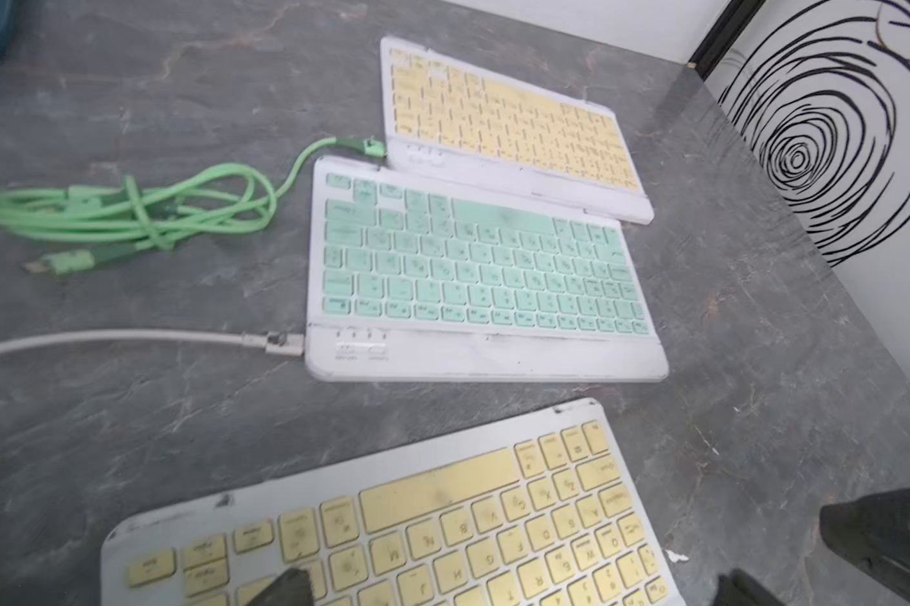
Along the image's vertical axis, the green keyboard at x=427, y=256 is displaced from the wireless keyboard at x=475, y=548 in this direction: up.
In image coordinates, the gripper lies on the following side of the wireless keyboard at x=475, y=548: right.
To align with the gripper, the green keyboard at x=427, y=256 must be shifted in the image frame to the right.
